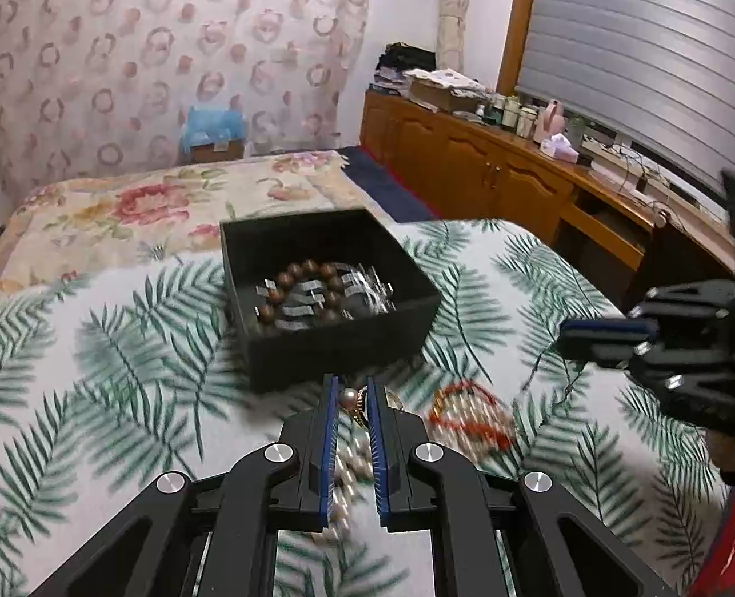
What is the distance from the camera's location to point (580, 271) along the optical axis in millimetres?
1521

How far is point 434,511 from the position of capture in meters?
0.065

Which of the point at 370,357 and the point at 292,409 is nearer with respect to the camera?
the point at 292,409

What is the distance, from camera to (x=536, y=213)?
1282 millimetres

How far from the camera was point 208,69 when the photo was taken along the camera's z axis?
58.60 inches

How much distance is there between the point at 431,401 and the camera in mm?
228

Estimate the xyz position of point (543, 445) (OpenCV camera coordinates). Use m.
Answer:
(0.125, 0.103, 0.210)

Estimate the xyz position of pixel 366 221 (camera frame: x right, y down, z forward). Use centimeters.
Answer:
(-0.1, -6.6, 30.0)

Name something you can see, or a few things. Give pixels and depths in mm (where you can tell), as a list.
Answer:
- palm-print cloth (86, 367): 191 mm
- brown bead bracelet (304, 297)
- red cord bracelet (470, 413)
- black box (335, 331): 197 mm
- pearl-topped ring (351, 398)

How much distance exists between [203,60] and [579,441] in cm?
213.2

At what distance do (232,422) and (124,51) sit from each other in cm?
201.7

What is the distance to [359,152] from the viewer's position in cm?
145.8

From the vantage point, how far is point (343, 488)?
6.78 inches

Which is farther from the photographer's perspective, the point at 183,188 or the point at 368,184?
the point at 368,184

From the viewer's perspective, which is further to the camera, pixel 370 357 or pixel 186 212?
pixel 186 212

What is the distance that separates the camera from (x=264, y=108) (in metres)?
1.780

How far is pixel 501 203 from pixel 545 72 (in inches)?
34.49

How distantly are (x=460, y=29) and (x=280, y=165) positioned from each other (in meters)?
1.493
